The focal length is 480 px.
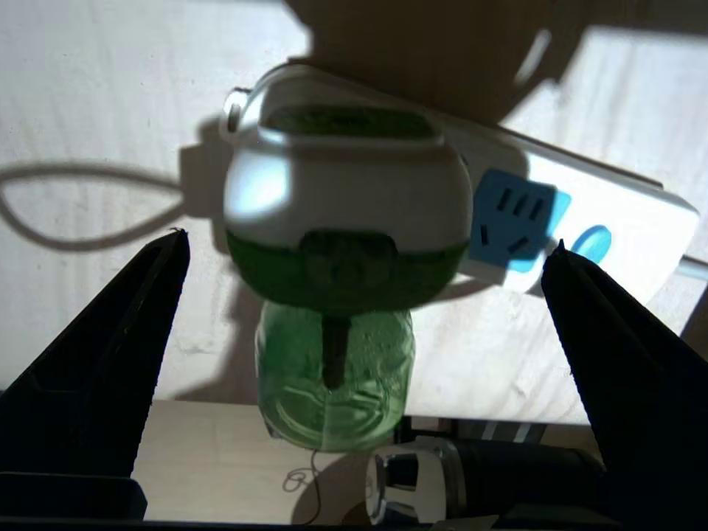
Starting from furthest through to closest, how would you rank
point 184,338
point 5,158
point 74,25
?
point 184,338 > point 5,158 > point 74,25

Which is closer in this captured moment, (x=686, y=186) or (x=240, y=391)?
(x=686, y=186)

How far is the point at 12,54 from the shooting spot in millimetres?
170

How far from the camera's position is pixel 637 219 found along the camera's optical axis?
7.23 inches

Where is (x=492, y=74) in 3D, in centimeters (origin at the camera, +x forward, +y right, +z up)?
(18.3, 5.1, 7.1)

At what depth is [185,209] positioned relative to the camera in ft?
0.663

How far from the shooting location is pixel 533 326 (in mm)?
239

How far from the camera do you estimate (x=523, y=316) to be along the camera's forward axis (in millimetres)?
237

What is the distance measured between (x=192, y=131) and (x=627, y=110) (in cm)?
17.0

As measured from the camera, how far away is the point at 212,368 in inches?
9.57

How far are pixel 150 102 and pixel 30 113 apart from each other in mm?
47

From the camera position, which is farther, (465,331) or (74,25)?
(465,331)

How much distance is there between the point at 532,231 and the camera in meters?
0.179

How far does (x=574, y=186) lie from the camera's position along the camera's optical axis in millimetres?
175

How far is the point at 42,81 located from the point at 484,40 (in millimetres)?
164

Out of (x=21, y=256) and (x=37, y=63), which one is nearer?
(x=37, y=63)

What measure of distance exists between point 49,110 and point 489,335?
216 millimetres

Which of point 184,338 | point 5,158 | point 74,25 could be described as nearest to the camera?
point 74,25

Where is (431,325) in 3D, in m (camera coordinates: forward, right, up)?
(0.236, 0.037, -0.029)

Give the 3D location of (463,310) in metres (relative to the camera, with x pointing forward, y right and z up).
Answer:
(0.233, 0.052, -0.022)

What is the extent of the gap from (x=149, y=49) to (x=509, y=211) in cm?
14.3

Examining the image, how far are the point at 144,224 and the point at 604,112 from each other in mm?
193

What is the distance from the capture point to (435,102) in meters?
0.187
